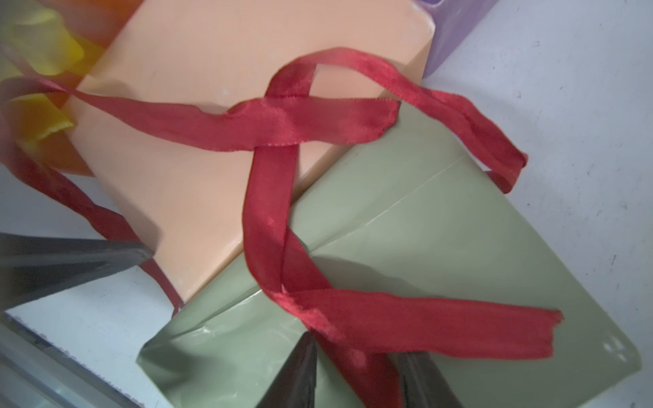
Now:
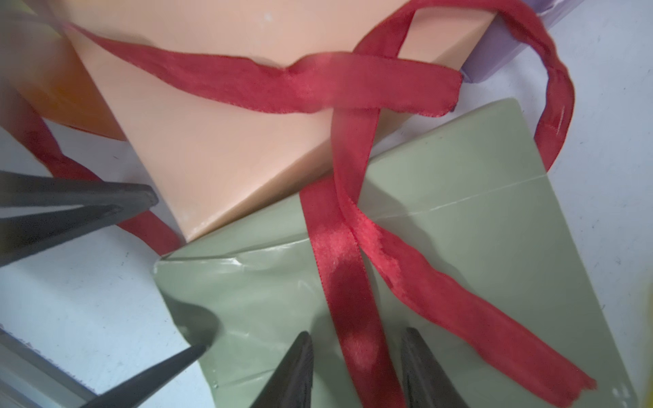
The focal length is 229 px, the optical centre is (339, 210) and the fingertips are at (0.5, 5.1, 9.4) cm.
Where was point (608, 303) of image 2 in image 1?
[619, 254]
